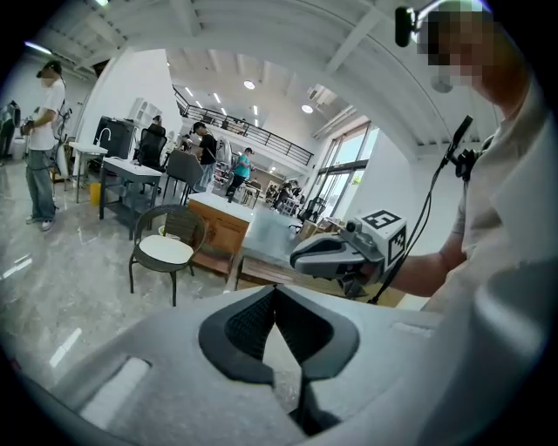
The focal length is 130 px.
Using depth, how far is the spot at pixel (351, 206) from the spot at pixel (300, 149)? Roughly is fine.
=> approx. 4.8 m
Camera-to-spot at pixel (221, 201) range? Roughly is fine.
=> approx. 1.3 m
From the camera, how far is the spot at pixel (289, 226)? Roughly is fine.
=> approx. 3.8 m
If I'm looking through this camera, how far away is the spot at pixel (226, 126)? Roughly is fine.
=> approx. 5.8 m
